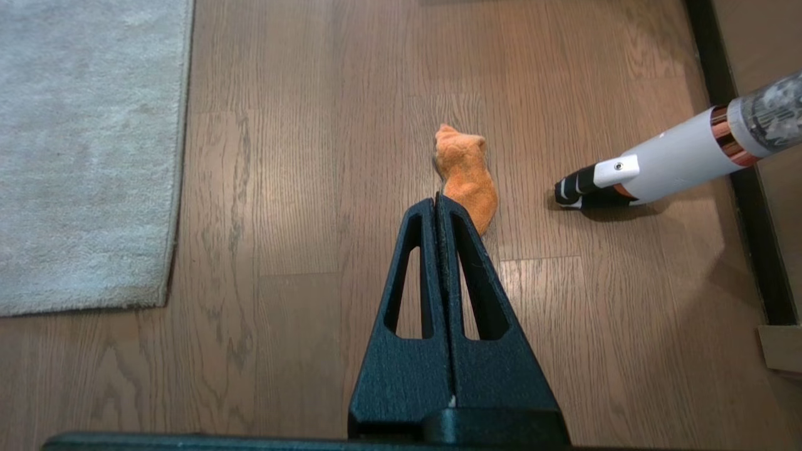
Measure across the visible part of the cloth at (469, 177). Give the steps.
Actual size ≈ 7.0 cm
Endpoints: (444, 184), (489, 173)
Apparent size = √((489 - 444)² + (184 - 173)²) = 46 px
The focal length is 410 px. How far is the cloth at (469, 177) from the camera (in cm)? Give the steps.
Distance = focal length × actual size / apparent size = 410 × 7.0 / 46 = 62.4 cm
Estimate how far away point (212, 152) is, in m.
0.697
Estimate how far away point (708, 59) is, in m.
0.673
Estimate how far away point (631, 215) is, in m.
0.640
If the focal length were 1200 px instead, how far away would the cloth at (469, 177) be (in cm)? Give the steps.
Distance = focal length × actual size / apparent size = 1200 × 7.0 / 46 = 182.6 cm
